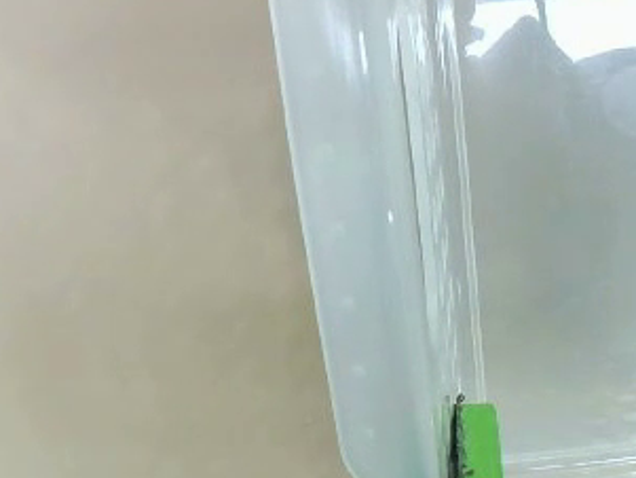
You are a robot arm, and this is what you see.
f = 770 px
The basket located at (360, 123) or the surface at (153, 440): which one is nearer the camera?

the basket located at (360, 123)

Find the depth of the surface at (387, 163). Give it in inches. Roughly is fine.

3 in

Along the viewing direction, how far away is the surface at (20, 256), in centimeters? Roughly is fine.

22 cm

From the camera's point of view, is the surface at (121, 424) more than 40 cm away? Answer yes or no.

no

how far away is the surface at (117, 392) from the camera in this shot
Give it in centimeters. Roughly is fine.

23 cm

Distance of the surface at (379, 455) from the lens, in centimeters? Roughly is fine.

10 cm

